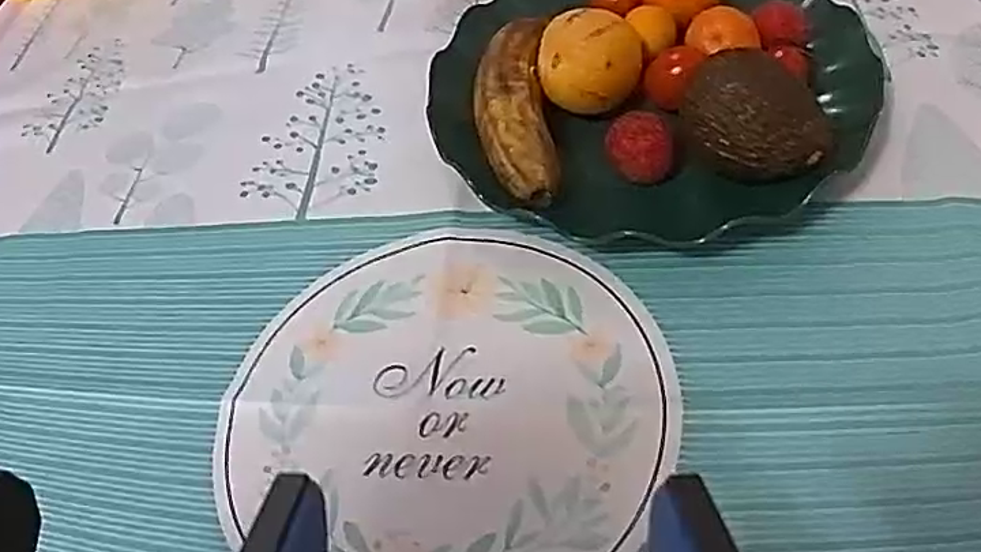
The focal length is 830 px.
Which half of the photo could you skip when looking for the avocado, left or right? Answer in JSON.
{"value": "left"}

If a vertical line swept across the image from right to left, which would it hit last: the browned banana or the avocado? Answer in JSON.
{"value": "the browned banana"}

